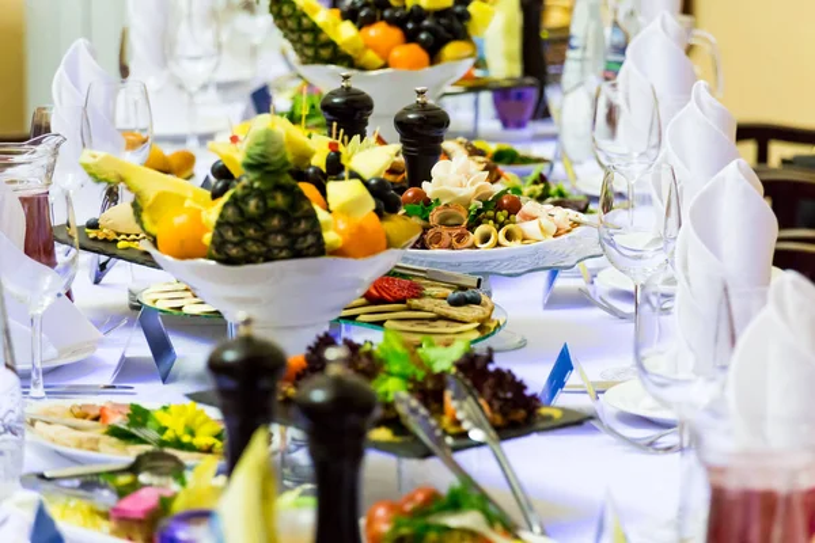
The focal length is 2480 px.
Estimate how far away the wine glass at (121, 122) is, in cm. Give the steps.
Opposite edges: (136, 81), (137, 163)
Physical size ~ 10.6 cm
Size in the image = sqrt((137 - 136)**2 + (163 - 81)**2) = 82 px
Distance from the camera = focal length * physical size / size in the image = 2480 * 10.6 / 82 = 320.6 cm
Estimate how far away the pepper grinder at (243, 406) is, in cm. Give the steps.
Opposite edges: (250, 319), (228, 474)
Physical size ~ 12.2 cm
Size in the image = sqrt((250 - 228)**2 + (474 - 319)**2) = 157 px
Distance from the camera = focal length * physical size / size in the image = 2480 * 12.2 / 157 = 192.7 cm
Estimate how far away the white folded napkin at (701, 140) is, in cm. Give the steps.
Opposite edges: (703, 80), (683, 216)
Physical size ~ 15.7 cm
Size in the image = sqrt((703 - 683)**2 + (216 - 80)**2) = 137 px
Distance from the camera = focal length * physical size / size in the image = 2480 * 15.7 / 137 = 284.2 cm
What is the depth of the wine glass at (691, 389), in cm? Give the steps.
Opposite edges: (708, 273), (694, 541)
Physical size ~ 23.7 cm
Size in the image = sqrt((708 - 694)**2 + (541 - 273)**2) = 268 px
Distance from the camera = focal length * physical size / size in the image = 2480 * 23.7 / 268 = 219.3 cm
